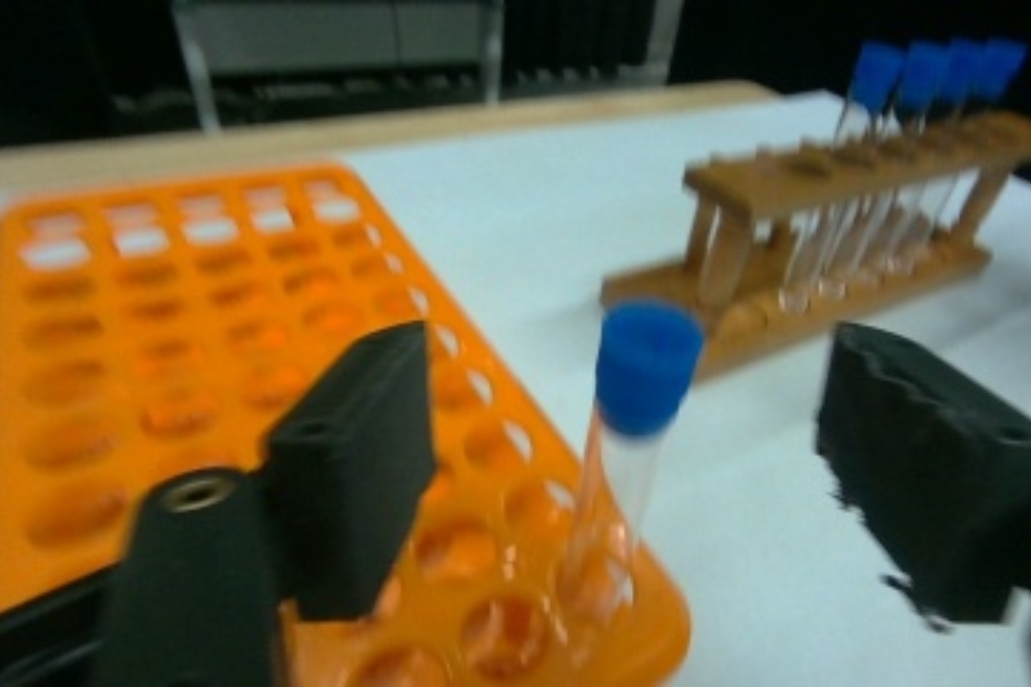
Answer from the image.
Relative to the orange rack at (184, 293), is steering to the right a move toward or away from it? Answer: Away from.
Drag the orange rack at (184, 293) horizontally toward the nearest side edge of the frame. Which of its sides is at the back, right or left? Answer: Right.
